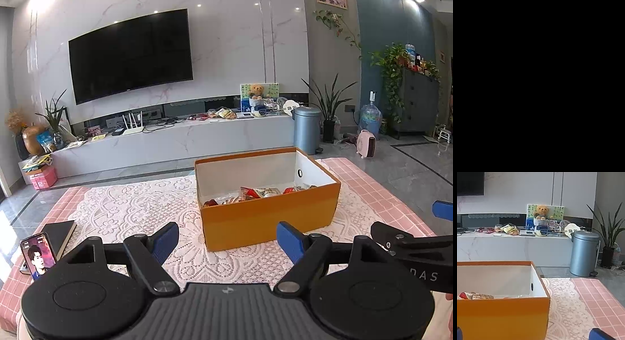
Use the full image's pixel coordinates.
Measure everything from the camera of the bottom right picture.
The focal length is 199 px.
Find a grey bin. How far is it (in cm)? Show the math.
Pixel: (583, 252)
Opposite edges: (571, 253), (597, 254)
Size in the image = √((597 - 571)² + (254 - 253)²) = 26 px
True size ≈ 24.0 cm
Depth = focal length × true size / size in the image = 199 × 24.0 / 26 = 183.7 cm
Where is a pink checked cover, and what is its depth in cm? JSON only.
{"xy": [603, 305], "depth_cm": 59.4}
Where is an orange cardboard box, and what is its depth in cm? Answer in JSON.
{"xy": [479, 318], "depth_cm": 38.9}
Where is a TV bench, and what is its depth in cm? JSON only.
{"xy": [466, 252], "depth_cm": 182.5}
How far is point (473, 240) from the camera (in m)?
1.778
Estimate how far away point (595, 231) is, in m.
2.086
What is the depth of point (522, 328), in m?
0.416
